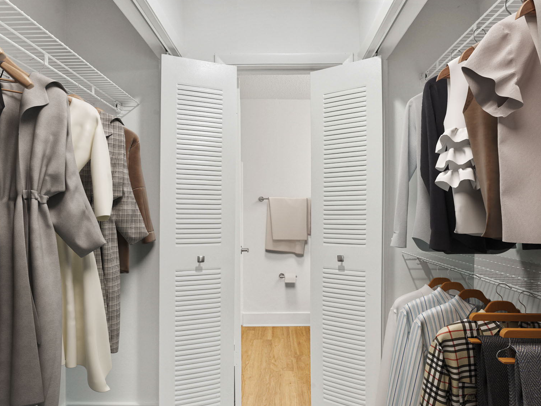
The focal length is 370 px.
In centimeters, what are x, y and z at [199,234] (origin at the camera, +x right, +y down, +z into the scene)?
(-37, 16, 191)

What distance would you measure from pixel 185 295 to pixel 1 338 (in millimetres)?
1002

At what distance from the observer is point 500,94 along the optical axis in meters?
0.69

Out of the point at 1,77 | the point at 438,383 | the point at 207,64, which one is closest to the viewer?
the point at 438,383

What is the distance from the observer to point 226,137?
6.48 ft

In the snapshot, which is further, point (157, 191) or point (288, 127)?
point (288, 127)

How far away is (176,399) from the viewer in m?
1.84

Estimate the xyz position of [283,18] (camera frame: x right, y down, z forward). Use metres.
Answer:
(0.07, -1.04, 2.12)

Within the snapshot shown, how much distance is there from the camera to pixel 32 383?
0.93m

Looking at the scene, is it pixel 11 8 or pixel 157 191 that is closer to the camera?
pixel 11 8

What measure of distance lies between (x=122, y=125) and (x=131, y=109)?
13.9 inches

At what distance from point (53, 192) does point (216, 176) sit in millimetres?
949

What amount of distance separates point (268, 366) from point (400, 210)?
1.78 meters

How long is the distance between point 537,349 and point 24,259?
125cm

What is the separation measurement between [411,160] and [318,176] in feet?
1.67

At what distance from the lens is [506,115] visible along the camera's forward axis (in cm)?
72

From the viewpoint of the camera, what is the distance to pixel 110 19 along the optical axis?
2.07 m

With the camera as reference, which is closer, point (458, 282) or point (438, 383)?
point (438, 383)

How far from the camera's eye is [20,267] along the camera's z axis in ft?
3.10

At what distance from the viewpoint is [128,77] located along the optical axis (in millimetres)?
2062

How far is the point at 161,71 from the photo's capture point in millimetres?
1923

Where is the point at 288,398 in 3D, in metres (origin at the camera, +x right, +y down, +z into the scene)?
(0.11, 1.22, 2.26)

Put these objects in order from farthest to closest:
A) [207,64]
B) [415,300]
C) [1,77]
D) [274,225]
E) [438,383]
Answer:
[274,225] > [207,64] > [415,300] > [1,77] > [438,383]
